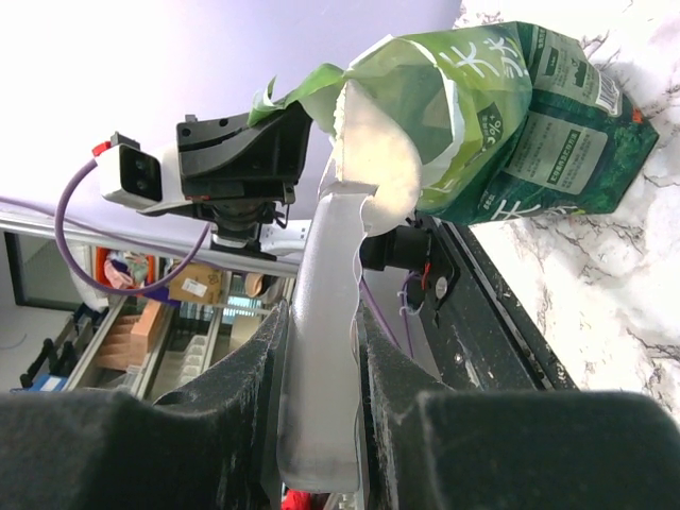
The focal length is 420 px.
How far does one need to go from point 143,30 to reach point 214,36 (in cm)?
11.4

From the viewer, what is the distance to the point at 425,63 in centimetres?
24.2

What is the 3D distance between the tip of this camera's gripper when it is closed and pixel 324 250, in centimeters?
2.2

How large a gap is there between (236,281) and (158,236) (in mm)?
1923

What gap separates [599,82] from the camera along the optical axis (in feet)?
0.944

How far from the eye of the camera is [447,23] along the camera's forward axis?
27.64 inches

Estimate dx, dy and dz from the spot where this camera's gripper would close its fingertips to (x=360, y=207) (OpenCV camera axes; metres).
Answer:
(0.013, -0.039, 0.017)

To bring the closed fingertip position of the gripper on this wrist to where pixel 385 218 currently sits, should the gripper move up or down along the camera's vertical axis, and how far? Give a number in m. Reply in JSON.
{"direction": "up", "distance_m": 0.037}

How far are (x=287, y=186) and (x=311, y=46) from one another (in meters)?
0.452

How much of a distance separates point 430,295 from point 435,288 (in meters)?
0.018

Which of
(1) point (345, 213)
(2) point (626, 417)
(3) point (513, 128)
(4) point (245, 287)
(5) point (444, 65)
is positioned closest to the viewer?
(2) point (626, 417)

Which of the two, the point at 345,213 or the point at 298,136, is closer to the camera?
the point at 345,213

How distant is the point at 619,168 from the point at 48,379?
2.541m

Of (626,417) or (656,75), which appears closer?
(626,417)

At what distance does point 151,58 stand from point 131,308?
2263mm

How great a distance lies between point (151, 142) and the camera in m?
0.772

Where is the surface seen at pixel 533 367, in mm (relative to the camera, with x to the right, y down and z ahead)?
(168, 97, 365)

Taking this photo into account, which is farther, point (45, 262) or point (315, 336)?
point (45, 262)

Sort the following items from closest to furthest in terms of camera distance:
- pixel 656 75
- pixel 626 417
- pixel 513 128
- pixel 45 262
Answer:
pixel 626 417
pixel 513 128
pixel 656 75
pixel 45 262

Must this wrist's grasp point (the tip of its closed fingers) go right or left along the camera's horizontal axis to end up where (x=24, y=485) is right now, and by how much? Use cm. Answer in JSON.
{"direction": "left", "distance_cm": 1.7}

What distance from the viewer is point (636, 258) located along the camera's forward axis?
0.915 ft

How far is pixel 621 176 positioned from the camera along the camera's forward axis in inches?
11.46

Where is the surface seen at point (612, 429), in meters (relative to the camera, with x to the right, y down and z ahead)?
(0.021, 0.013, 0.032)

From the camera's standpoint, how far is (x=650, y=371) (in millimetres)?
257

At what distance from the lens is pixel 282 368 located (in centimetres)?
10.8

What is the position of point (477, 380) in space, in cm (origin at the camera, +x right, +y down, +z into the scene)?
(14.1, 12.9, 43.4)

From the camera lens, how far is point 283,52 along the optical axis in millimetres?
714
